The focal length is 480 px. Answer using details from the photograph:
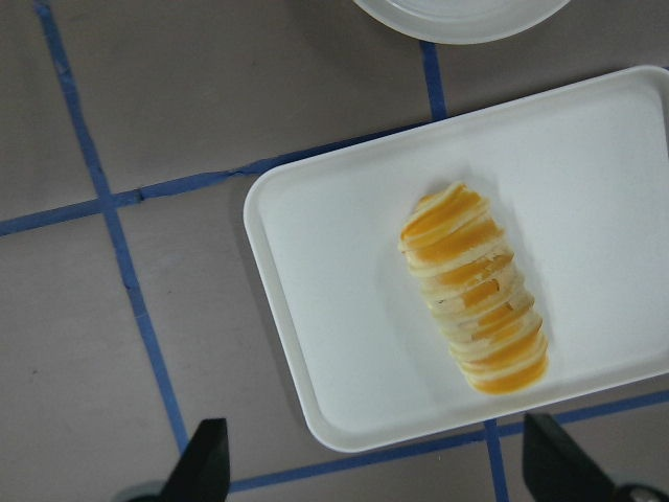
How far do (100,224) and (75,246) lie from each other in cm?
2.5

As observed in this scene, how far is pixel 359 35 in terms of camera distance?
1.037 ft

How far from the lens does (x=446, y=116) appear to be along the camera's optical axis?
0.328 m

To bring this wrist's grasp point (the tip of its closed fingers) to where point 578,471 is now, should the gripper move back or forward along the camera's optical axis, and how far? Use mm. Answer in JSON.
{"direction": "back", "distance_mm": 47}

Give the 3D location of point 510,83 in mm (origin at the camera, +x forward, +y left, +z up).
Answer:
(323, -114, 110)

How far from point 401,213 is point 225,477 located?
0.763 ft

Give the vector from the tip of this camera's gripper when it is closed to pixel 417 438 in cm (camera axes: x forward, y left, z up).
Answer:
(21.9, -4.9, -9.0)

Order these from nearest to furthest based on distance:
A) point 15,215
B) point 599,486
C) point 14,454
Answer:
point 599,486
point 15,215
point 14,454

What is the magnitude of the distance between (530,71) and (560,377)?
0.225 meters

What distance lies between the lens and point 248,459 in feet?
1.252

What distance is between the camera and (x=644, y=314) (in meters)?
0.358

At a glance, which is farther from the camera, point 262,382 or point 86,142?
point 262,382

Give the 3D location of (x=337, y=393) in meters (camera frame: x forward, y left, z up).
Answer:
(0.369, 0.003, -0.111)

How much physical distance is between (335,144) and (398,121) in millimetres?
46

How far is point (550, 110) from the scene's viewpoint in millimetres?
326

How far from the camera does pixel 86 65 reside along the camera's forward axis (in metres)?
0.318

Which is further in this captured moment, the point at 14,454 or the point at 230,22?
the point at 14,454

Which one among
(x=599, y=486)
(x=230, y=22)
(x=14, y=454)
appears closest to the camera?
(x=599, y=486)

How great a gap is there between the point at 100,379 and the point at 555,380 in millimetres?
346

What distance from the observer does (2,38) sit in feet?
1.030

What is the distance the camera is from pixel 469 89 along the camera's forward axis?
32.4cm

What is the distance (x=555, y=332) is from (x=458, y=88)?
7.57 inches

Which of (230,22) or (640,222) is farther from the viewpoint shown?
(640,222)

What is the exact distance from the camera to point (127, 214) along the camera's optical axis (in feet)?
1.114

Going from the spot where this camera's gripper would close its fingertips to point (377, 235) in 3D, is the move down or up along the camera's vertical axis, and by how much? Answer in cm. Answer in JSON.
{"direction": "up", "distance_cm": 6.9}

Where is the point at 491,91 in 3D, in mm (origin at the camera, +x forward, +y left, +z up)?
(325, -102, 105)

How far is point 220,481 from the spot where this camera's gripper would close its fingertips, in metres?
0.051
